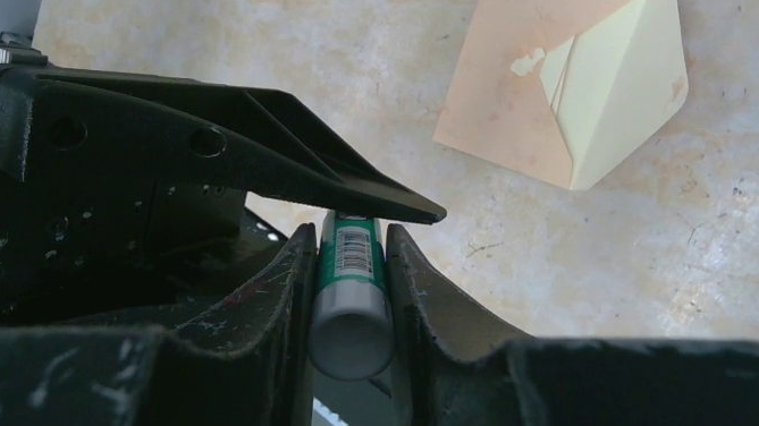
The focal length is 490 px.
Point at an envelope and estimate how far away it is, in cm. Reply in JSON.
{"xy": [571, 85], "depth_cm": 35.4}
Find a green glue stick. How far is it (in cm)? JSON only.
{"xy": [350, 334], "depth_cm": 10.2}
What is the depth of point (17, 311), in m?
0.124
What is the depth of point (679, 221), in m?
0.331
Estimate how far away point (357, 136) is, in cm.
43.5
